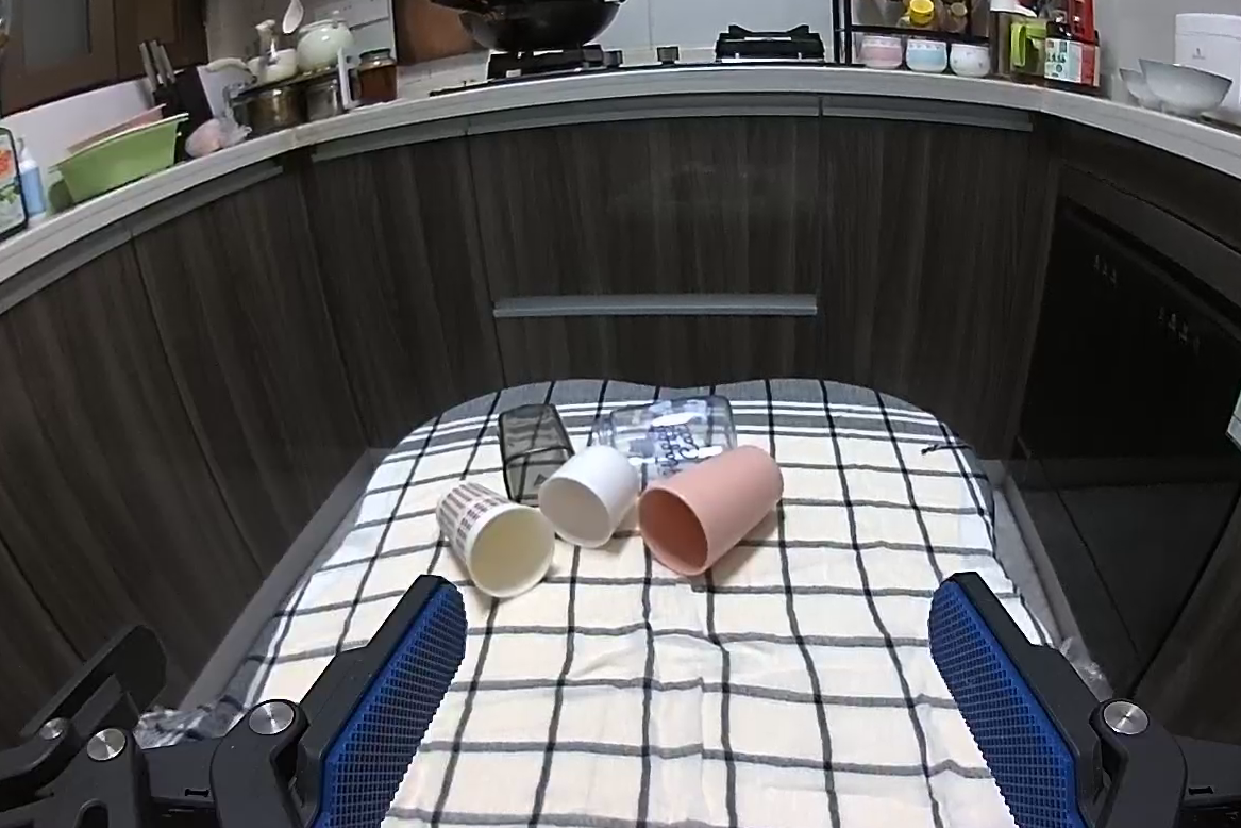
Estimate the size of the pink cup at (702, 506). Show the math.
True size ≈ 12.1 cm
Opposite edges: (651, 552), (765, 451)
Size in pixels = √((765 − 651)² + (552 − 451)²) = 152 px
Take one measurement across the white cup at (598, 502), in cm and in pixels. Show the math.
True size ≈ 6.3 cm
Opposite edges: (564, 463), (618, 525)
Size in pixels = √((618 − 564)² + (525 − 463)²) = 82 px
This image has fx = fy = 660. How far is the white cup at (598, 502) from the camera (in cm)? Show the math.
Depth = focal length × true size / size in pixels = 660 × 6.3 / 82 = 50.7 cm
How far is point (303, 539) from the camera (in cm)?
113.0
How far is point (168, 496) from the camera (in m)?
0.762
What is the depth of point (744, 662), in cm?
41.2
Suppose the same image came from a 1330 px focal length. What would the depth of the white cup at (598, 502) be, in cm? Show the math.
Depth = focal length × true size / size in pixels = 1330 × 6.3 / 82 = 102.2 cm
